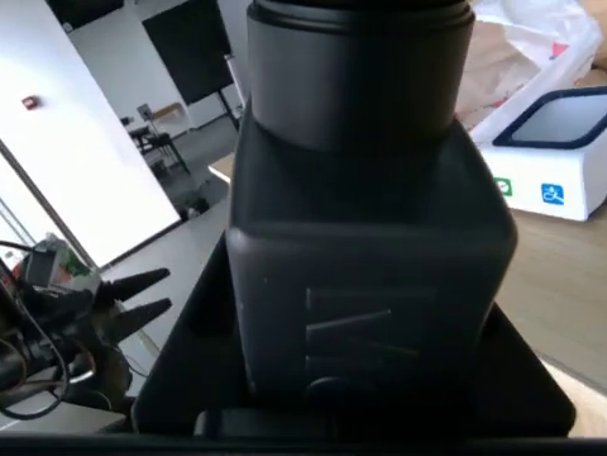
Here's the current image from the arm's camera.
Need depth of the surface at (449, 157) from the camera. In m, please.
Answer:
roughly 0.06 m
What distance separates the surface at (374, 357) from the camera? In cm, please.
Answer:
roughly 6 cm
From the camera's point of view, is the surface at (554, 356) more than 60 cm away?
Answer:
no
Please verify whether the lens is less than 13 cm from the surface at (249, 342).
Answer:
yes
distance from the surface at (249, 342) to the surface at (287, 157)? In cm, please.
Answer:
roughly 3 cm
